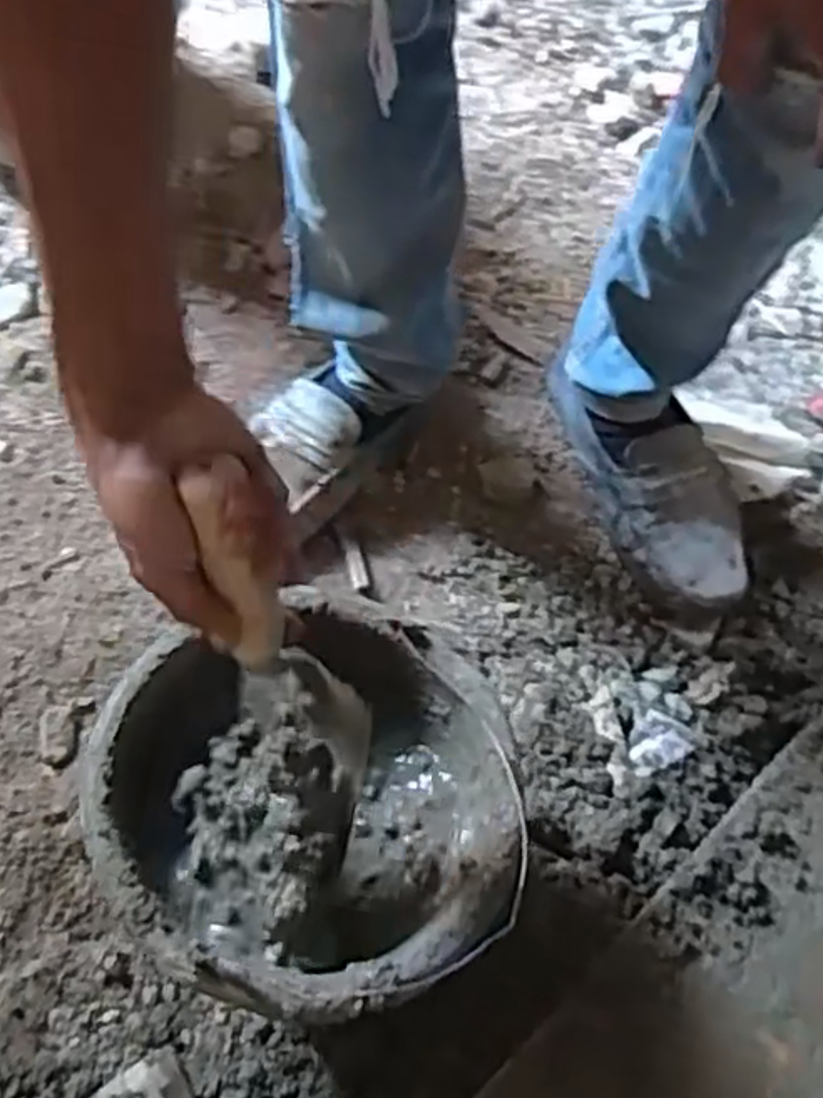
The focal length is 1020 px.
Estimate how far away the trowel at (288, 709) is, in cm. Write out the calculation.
Edge pixels: (237, 464), (247, 951)
Physical size ≈ 25.8 cm
Size in pixels = √((247 - 237)² + (951 - 464)²) = 487 px
Distance = focal length × physical size / size in pixels = 1020 × 25.8 / 487 = 54.0 cm
